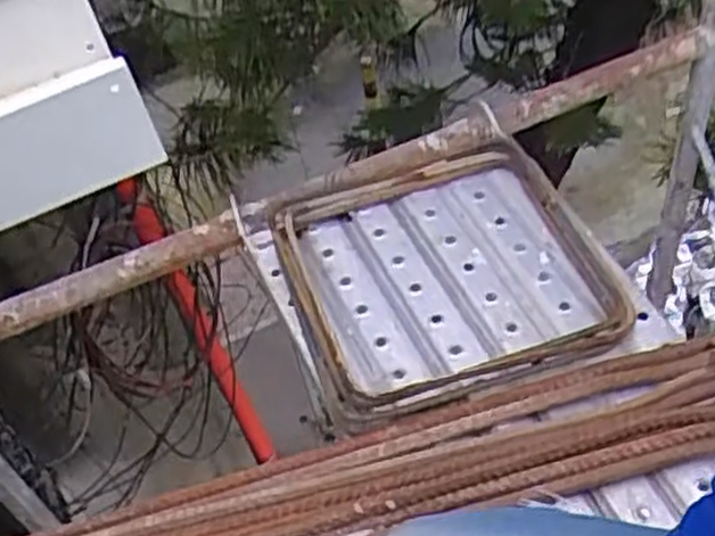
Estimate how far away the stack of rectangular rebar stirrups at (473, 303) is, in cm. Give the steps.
Opposite edges: (306, 339), (600, 248)
Physical span ≈ 35.5 cm
Span in pixels = √((600 − 306)² + (339 − 248)²) = 308 px
Focal length ≈ 900 px
Distance from the camera = focal length × physical span / span in pixels = 900 × 35.5 / 308 = 103.7 cm
